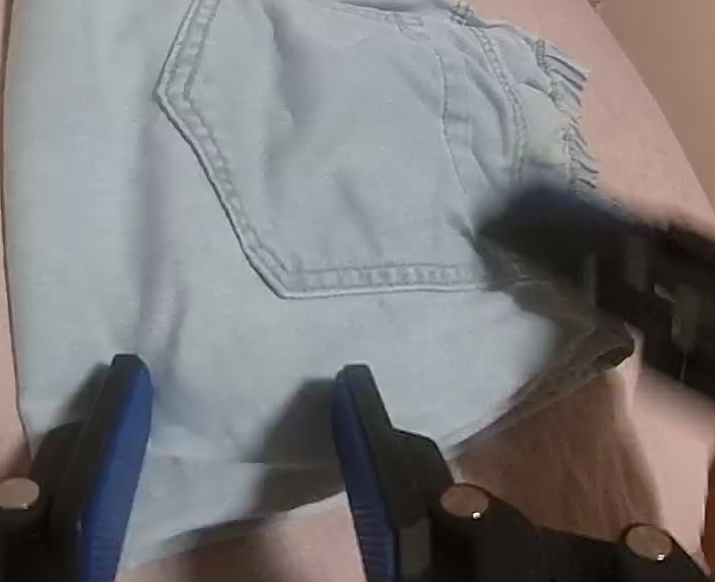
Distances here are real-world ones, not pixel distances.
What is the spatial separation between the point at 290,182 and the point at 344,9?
0.265 ft

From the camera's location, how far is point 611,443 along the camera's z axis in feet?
0.801

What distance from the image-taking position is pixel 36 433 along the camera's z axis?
95mm

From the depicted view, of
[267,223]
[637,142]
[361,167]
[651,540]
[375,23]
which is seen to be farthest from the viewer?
[637,142]

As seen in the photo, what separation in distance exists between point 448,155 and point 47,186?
122mm

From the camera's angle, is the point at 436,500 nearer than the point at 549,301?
Yes

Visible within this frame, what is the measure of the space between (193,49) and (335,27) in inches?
2.17

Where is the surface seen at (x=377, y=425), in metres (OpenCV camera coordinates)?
(0.004, 0.022, 0.101)

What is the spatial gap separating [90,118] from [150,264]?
3.5 cm

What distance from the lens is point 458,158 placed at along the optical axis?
0.193 m

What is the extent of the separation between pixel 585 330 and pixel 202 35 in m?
0.142

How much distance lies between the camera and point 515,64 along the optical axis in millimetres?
233

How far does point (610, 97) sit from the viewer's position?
59.1cm

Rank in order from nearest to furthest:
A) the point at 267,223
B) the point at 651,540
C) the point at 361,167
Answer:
the point at 651,540 → the point at 267,223 → the point at 361,167

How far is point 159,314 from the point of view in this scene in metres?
0.118

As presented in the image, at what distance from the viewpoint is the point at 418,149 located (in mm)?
183

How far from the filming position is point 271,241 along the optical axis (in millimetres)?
141

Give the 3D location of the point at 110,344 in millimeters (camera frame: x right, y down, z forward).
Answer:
(-46, 11, 111)

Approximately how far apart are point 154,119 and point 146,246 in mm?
32

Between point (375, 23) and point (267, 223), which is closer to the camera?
point (267, 223)

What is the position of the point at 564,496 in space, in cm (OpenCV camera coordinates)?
(7.4, 7.2, 20.3)

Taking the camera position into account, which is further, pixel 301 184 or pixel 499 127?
pixel 499 127

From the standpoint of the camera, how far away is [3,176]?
111mm
